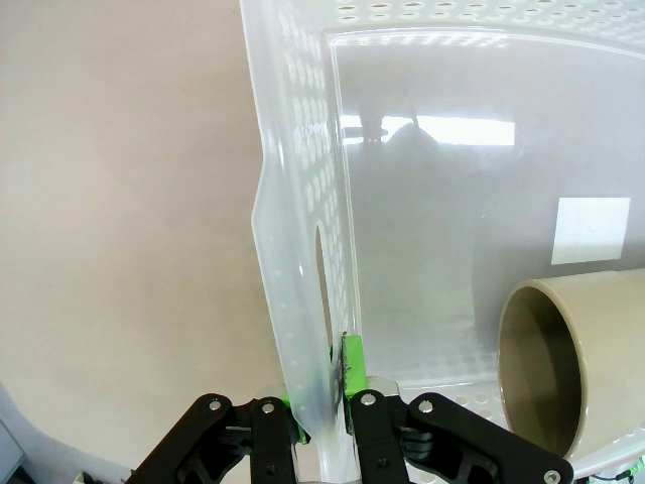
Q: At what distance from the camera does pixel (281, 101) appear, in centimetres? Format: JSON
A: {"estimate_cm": 8.5}
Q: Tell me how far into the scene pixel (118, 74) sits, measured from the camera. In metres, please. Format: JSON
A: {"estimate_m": 0.151}
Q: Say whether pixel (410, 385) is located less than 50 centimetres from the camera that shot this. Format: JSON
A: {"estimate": true}
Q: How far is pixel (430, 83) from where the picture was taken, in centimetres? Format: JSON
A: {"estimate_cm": 14.4}
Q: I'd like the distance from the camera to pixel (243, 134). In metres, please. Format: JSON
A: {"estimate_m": 0.158}
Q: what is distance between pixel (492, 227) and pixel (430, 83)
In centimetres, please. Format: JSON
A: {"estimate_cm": 7.3}
